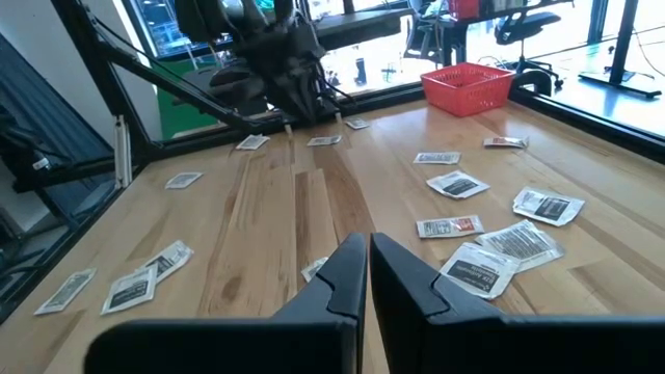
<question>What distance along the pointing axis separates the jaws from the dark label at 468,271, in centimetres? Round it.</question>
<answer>15 cm</answer>
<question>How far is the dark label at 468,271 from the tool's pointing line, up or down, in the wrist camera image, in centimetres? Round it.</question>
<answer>11 cm down</answer>
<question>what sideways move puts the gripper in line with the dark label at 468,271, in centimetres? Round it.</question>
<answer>10 cm to the right</answer>
